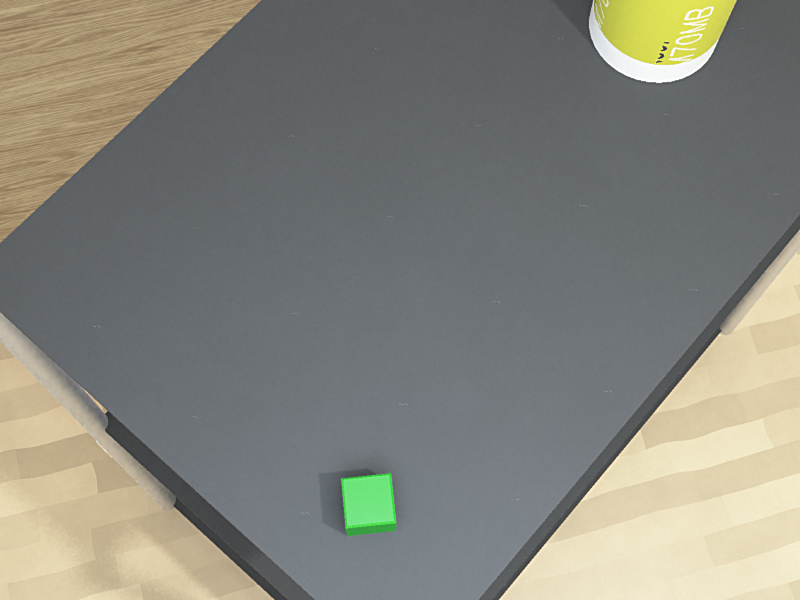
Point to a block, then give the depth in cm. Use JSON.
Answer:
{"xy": [368, 504], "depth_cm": 47.7}

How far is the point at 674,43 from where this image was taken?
53.4 centimetres

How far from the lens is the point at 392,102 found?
0.562 metres

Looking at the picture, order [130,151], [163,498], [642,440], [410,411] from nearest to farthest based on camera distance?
[410,411], [130,151], [163,498], [642,440]

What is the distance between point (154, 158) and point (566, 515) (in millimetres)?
566

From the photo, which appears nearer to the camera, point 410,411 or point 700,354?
point 410,411

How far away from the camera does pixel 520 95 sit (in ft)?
1.848

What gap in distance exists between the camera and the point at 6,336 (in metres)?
0.584

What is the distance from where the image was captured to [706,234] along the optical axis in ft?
1.769

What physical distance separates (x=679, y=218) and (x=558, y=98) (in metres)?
0.079

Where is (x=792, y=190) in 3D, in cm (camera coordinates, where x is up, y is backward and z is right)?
(4.9, -54.7, 17.6)

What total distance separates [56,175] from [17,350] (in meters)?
1.399

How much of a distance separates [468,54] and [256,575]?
0.552 meters

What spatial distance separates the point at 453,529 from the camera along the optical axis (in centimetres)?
49.4

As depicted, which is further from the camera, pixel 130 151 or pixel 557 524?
pixel 557 524

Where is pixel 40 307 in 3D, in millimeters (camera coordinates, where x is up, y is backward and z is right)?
(-3, -526, -155)

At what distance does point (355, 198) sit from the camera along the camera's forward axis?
545 mm

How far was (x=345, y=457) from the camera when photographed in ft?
1.653
